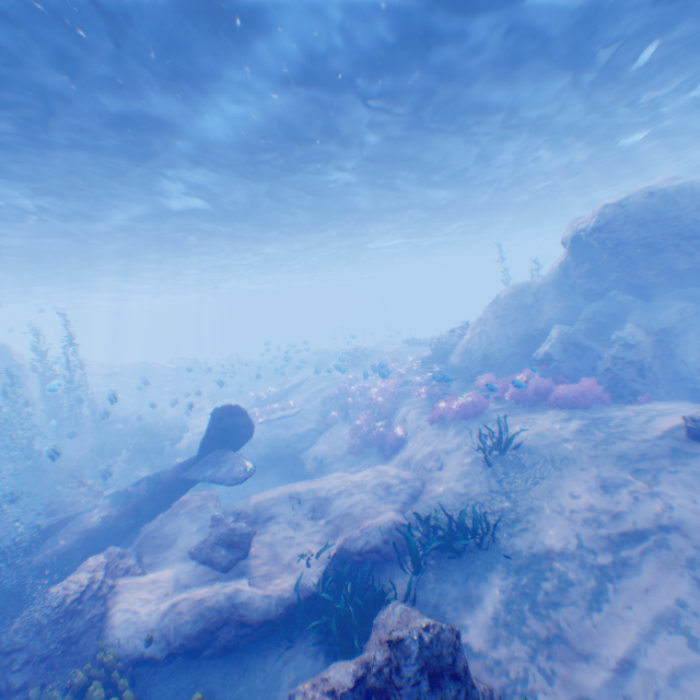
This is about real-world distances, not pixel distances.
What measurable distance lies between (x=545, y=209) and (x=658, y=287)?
23.0 metres

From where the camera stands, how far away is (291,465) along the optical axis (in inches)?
755

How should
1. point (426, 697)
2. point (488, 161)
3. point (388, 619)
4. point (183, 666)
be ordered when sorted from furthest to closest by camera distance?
1. point (488, 161)
2. point (183, 666)
3. point (388, 619)
4. point (426, 697)

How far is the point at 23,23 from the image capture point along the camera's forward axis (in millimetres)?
7051

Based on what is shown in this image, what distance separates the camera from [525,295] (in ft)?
54.1

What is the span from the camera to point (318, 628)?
6.66 m

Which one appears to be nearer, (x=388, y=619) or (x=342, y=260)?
(x=388, y=619)

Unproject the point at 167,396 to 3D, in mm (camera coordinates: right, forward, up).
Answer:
(-15886, 30531, -4055)

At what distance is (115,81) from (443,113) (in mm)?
10382

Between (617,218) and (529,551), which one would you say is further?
(617,218)

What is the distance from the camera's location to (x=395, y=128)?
13.5 m

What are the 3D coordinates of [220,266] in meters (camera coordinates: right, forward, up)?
(-13.44, 36.28, 8.67)

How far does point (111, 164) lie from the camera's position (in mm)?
12969

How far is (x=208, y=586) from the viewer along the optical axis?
24.5ft

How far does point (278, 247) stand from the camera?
31547 millimetres

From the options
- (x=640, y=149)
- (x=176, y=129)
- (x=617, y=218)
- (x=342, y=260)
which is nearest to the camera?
(x=176, y=129)

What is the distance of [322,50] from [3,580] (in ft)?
48.5

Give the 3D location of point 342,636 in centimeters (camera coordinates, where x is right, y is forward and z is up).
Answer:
(-13, 645, -527)

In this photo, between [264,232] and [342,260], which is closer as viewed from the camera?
[264,232]

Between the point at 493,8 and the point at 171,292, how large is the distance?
51.7m

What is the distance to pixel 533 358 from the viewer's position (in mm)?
14016

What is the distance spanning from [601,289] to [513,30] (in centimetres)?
980

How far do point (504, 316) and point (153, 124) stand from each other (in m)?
15.8
